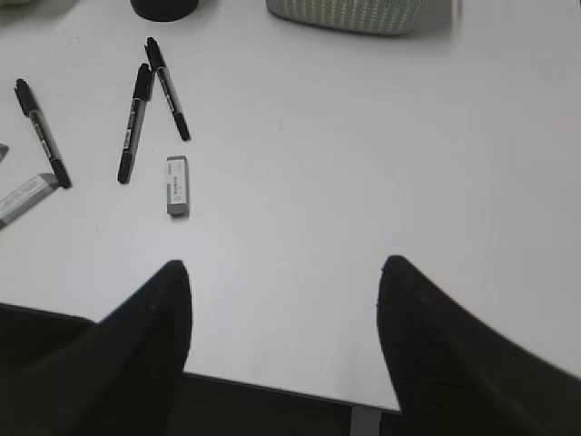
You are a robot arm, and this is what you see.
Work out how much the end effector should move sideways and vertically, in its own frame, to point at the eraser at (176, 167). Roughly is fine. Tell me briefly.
It's 9cm left and 5cm down.

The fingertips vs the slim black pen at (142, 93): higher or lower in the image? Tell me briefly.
The fingertips are lower in the image.

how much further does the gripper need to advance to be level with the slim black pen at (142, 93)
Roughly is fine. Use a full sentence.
Along the tool axis, the slim black pen at (142, 93) sits beyond the tool tip by 32cm.

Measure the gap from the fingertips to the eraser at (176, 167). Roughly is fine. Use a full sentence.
From the fingertips, the distance to the eraser at (176, 167) comes to 27cm.

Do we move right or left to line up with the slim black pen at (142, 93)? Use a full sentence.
To line up with the slim black pen at (142, 93), the gripper must shift left.

